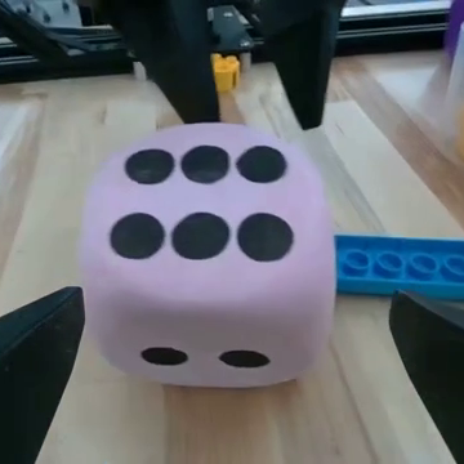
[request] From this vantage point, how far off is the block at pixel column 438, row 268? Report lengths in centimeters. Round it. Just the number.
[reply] 21
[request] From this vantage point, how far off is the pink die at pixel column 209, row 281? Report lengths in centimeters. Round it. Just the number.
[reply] 12
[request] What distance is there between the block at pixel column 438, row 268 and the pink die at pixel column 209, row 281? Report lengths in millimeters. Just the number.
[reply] 147
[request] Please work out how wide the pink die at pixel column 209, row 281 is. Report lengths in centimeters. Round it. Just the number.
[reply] 8
